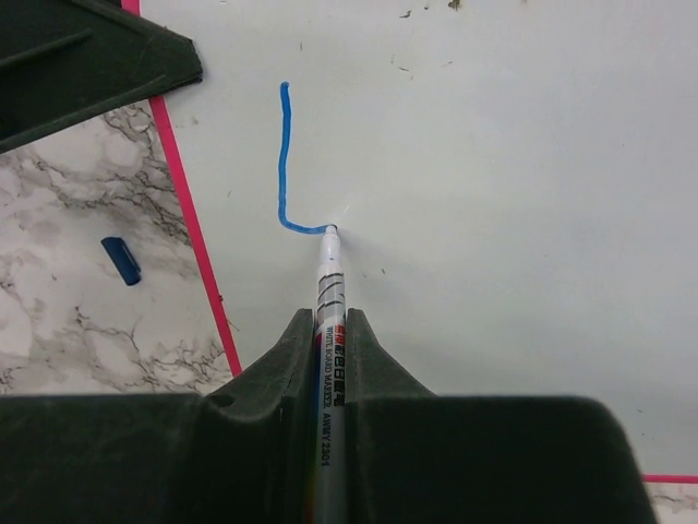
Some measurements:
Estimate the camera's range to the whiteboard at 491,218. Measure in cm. 20.0
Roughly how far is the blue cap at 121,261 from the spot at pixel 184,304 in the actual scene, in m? 0.060
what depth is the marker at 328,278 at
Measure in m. 0.152
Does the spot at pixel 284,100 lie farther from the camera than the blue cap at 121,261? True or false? False
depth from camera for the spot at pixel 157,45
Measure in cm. 15.0
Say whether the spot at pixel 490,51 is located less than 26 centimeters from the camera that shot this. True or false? True
